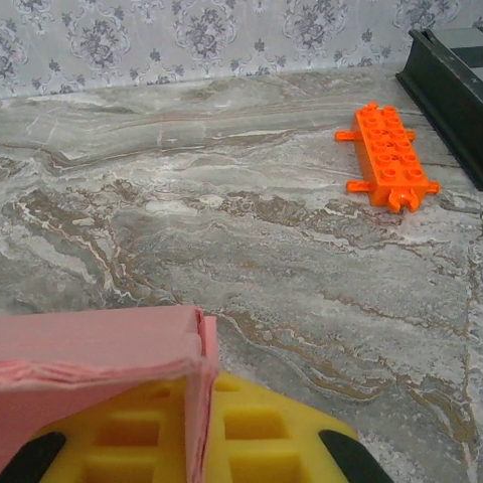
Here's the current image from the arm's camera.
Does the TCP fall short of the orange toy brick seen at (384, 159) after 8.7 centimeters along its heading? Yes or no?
Yes

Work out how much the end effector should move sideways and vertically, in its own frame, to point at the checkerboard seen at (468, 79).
20.9 centimeters to the right, 5.8 centimeters up

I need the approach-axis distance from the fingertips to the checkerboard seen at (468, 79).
24.3 centimeters

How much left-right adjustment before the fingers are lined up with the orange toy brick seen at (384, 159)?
13.6 centimeters to the right

